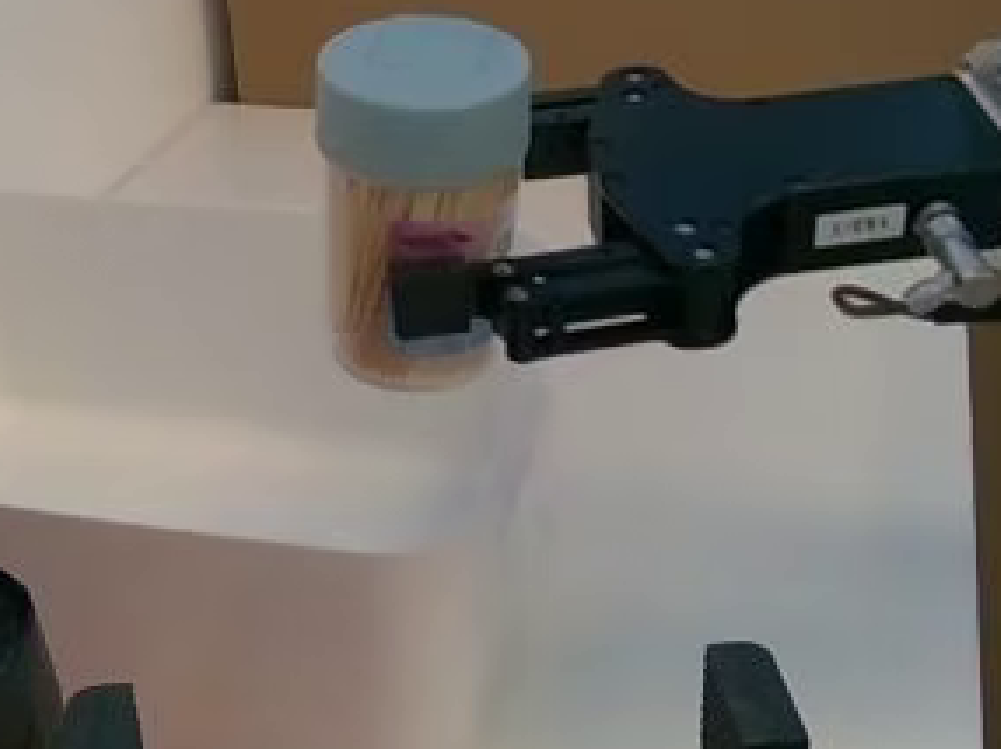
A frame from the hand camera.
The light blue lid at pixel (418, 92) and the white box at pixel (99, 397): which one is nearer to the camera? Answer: the light blue lid
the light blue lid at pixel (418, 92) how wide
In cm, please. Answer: 4.9 cm
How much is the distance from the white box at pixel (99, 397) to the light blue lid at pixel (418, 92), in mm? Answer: 356 mm
